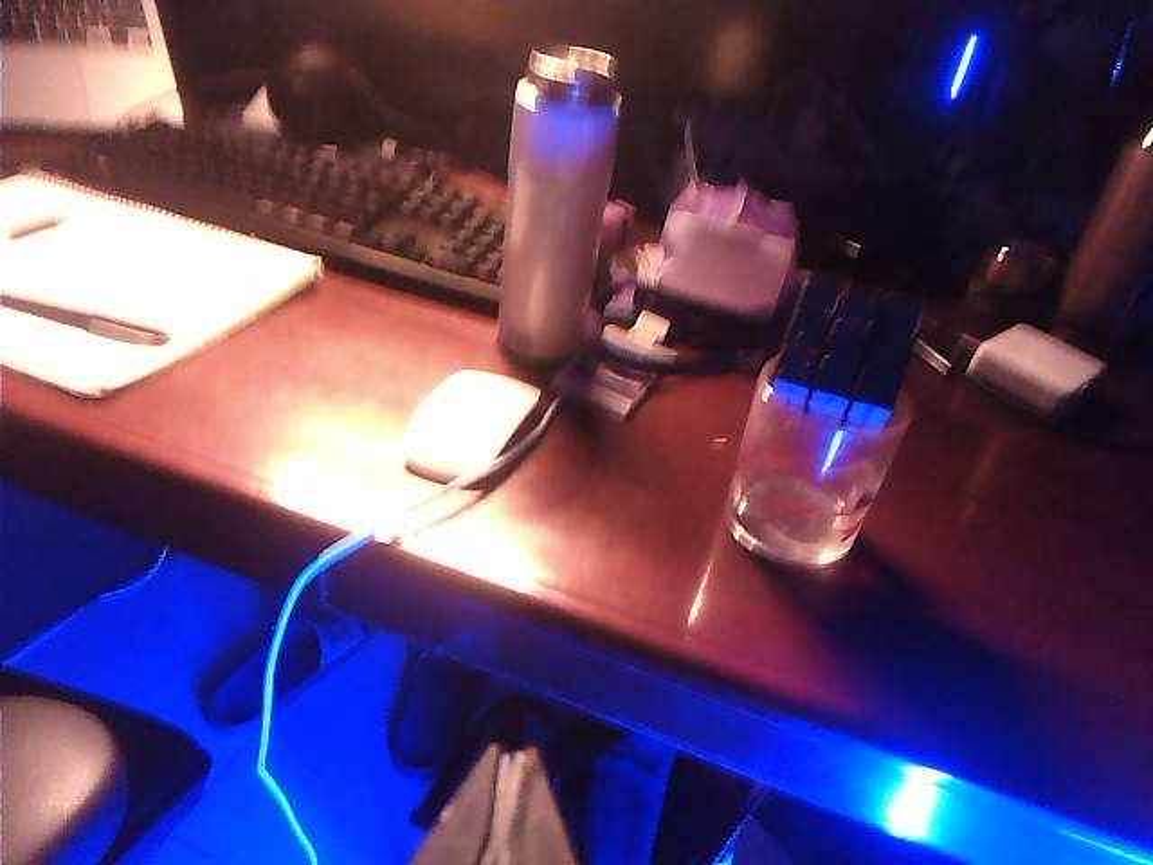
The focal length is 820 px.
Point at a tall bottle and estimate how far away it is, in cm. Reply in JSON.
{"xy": [566, 107], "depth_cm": 49.4}
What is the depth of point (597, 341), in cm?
60.7
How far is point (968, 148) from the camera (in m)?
0.837
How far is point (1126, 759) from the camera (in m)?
0.370
